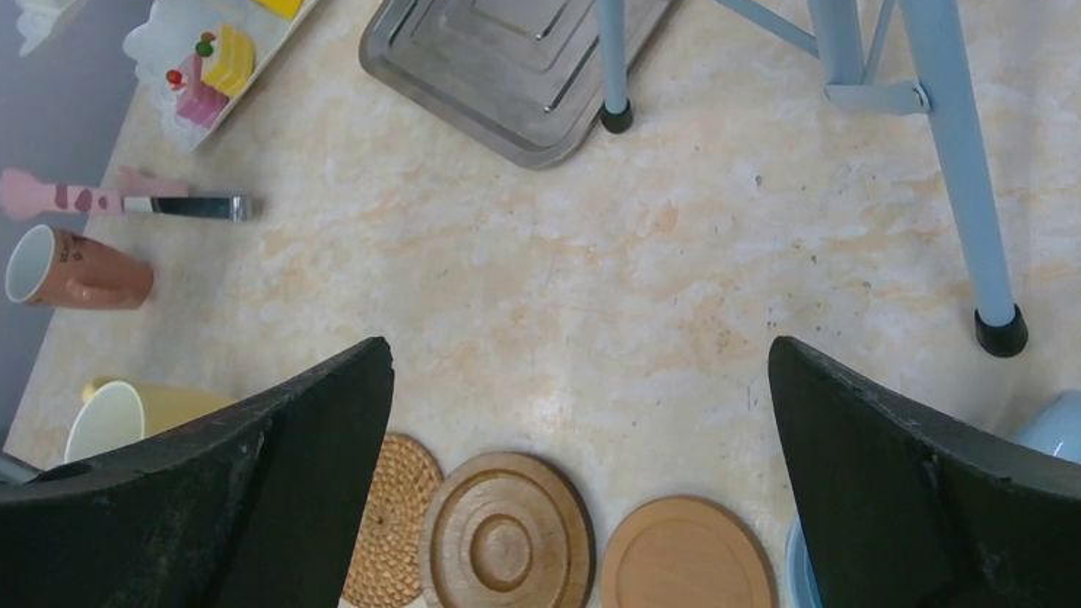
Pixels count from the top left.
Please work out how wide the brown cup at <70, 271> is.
I'd put it at 2.4 inches.
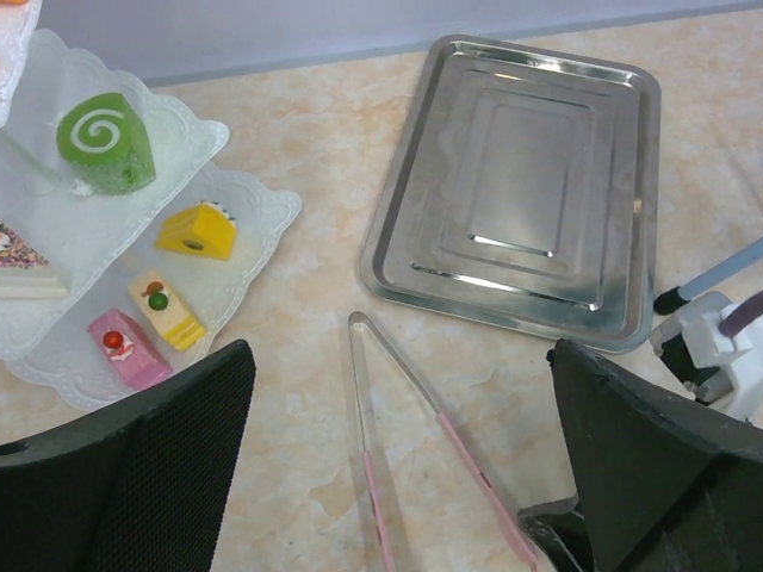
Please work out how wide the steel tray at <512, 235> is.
I'd put it at 10.3 inches.
